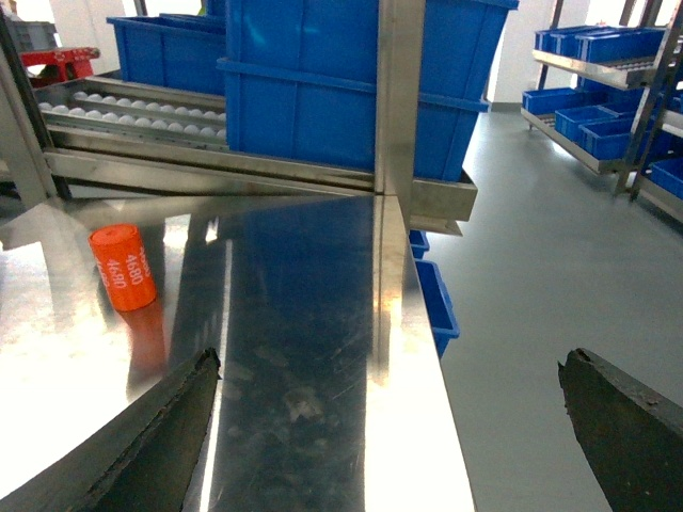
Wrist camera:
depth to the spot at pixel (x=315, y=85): 0.754 meters
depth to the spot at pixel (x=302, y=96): 0.765 meters
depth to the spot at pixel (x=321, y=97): 0.763 meters
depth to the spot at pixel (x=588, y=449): 0.090 meters
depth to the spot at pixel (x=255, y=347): 0.413 meters
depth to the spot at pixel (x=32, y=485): 0.062 meters
